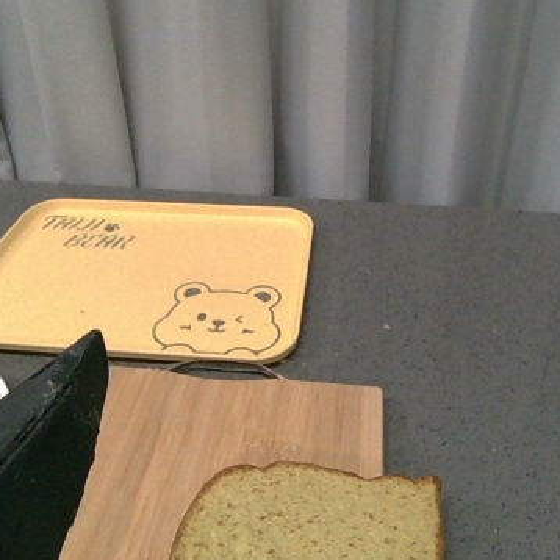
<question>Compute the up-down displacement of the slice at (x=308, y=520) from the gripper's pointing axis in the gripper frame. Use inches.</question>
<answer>Down by 10 inches.</answer>
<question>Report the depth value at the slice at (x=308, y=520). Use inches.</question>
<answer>14 inches.</answer>
